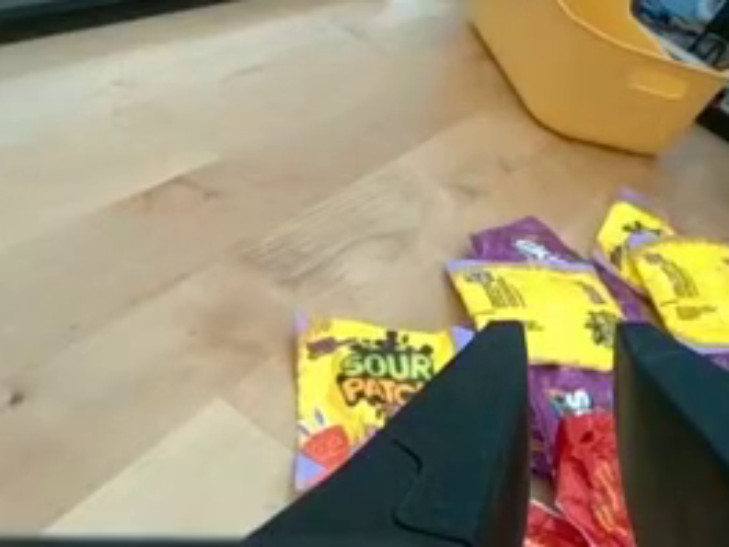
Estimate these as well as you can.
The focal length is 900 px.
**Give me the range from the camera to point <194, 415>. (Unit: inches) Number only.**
12.1

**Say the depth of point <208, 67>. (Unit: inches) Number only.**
19.1

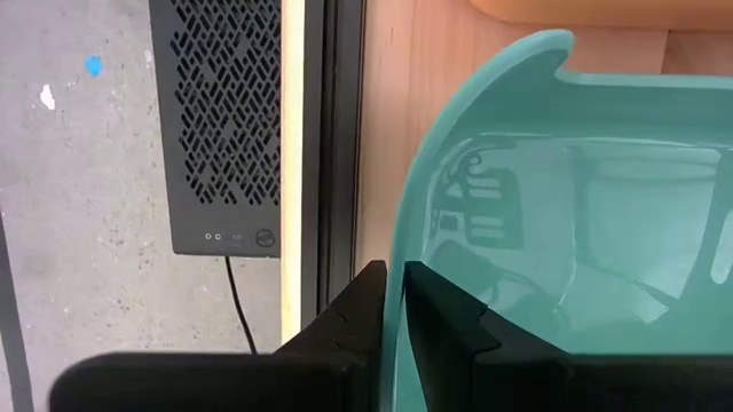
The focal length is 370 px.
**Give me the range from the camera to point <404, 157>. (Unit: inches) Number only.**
5.9

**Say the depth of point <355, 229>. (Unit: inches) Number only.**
6.2

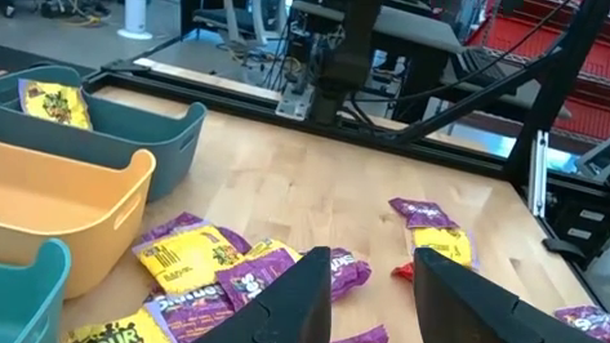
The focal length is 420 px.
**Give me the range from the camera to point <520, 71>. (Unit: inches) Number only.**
26.6

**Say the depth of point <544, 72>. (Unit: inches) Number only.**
26.5

